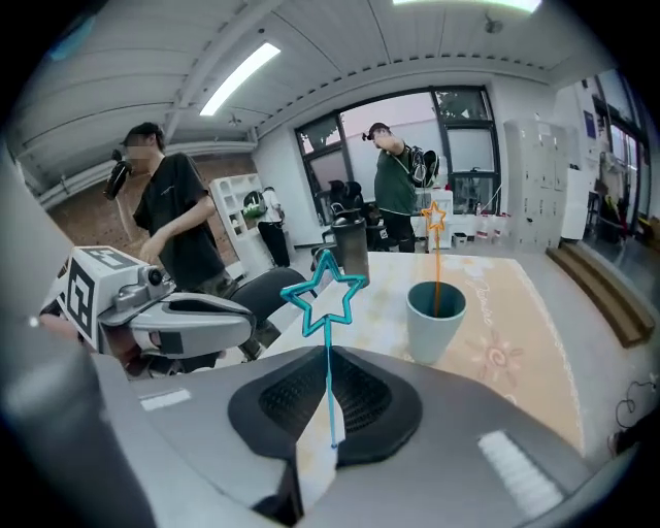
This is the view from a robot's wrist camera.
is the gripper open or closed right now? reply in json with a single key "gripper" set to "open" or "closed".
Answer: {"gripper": "closed"}
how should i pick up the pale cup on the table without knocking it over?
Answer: grip its sides gently, keep it upright
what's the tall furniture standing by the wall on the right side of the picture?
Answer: a set of white lockers
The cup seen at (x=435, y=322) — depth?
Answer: 15.3cm.
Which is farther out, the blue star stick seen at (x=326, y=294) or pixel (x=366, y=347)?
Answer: The blue star stick seen at (x=326, y=294).
